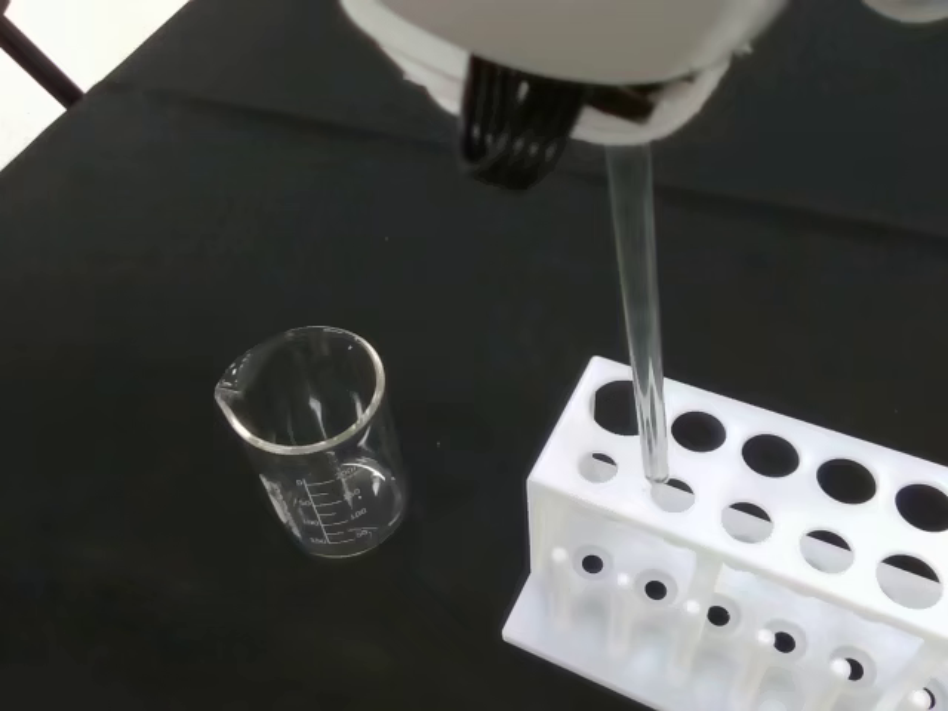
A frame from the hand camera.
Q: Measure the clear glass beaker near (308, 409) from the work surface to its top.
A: 98 millimeters
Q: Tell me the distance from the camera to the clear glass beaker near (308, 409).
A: 436 millimeters
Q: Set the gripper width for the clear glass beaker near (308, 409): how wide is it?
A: 62 millimeters
